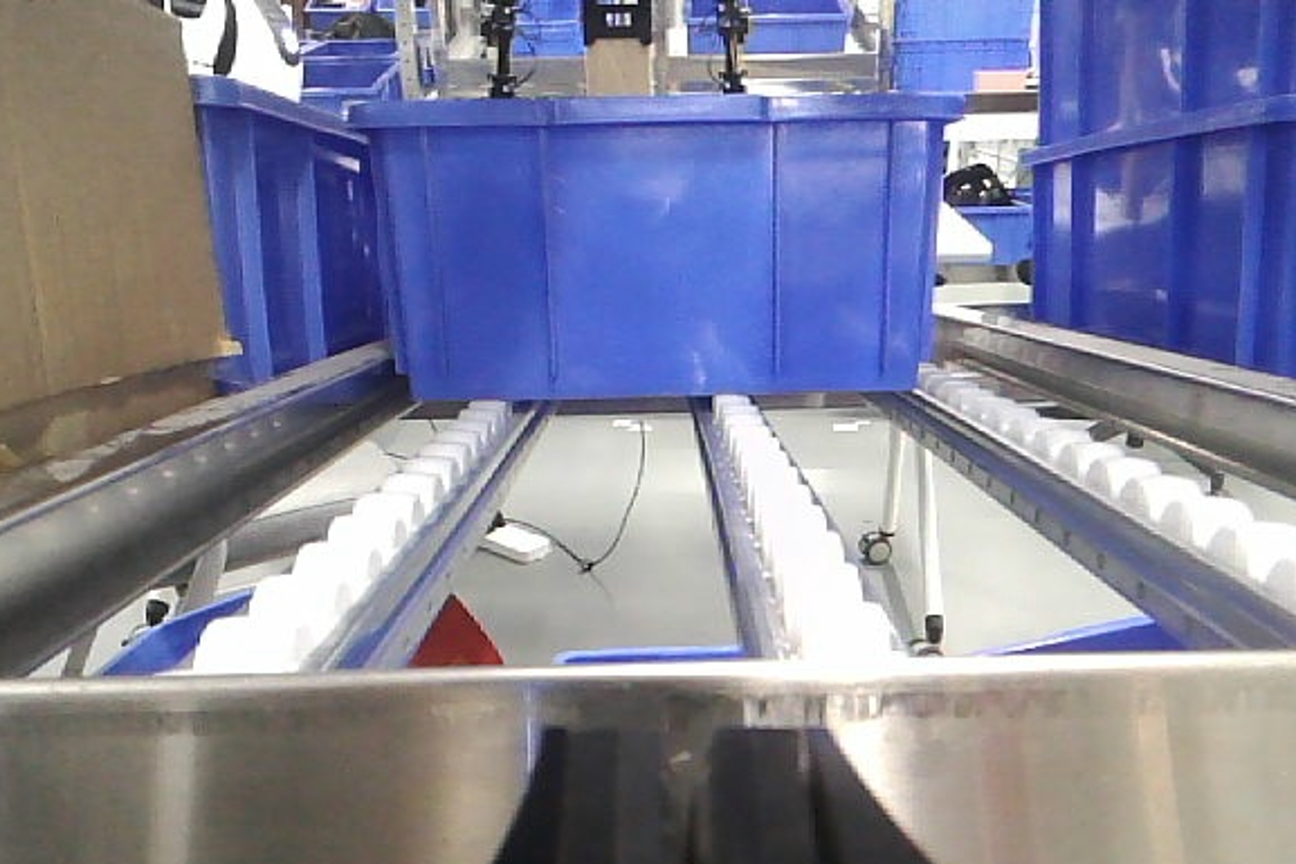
the blue bin breadth	18 cm
depth reading for the blue bin	68 cm
